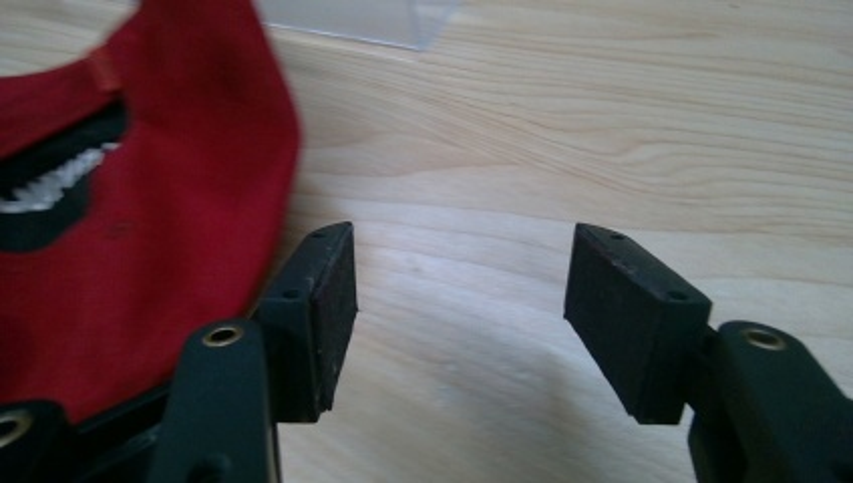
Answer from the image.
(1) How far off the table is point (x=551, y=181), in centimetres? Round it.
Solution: 0
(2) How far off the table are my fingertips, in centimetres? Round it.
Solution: 3
